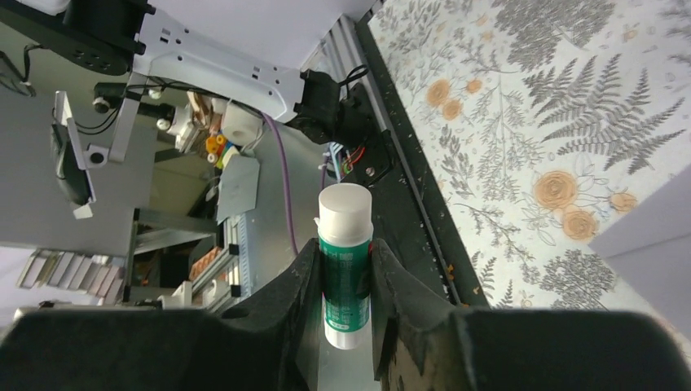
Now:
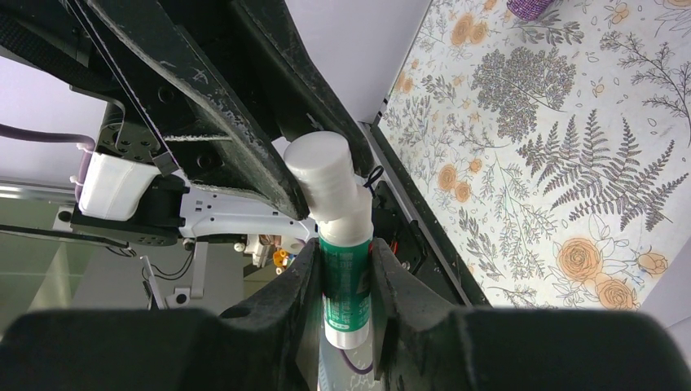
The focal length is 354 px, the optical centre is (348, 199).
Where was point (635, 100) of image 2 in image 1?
[663, 53]
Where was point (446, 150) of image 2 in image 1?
[444, 64]
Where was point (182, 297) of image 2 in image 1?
[99, 157]
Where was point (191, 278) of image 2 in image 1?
[112, 139]
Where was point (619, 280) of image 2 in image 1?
[587, 212]
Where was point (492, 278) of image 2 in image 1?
[461, 195]
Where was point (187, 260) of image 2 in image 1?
[110, 116]
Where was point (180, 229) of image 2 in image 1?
[135, 57]
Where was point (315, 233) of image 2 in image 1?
[291, 113]
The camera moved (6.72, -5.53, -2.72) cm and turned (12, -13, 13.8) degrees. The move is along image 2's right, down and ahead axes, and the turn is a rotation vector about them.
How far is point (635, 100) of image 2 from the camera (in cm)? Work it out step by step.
Match in image 1: (663, 53)
Lens distortion: small
Without the rotation = (663, 53) rotated by (-12, 13, -13.8) degrees = (753, 19)
Disparity in x = 753 - 635 = 118 px
Pixels from centre = 753 - 348 = 405 px
Depth = (focal length × move right - pixels from centre × move ahead) / disparity = (354 × 6.72 - 405 × (-2.72)) / 118 = (2378.88 - (-1101.6)) / 118 = 3480.48 / 118 = 29.5 cm
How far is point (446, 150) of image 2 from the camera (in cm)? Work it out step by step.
Match in image 1: (444, 64)
Lens distortion: small
Without the rotation = (444, 64) rotated by (-12, 13, -13.8) degrees = (499, 108)
Disparity in x = 499 - 446 = 53 px
Pixels from centre = 499 - 348 = 151 px
Depth = (focal length × move right - pixels from centre × move ahead) / disparity = (354 × 6.72 - 151 × (-2.72)) / 53 = (2378.88 - (-410.72)) / 53 = 2789.6 / 53 = 52.6 cm
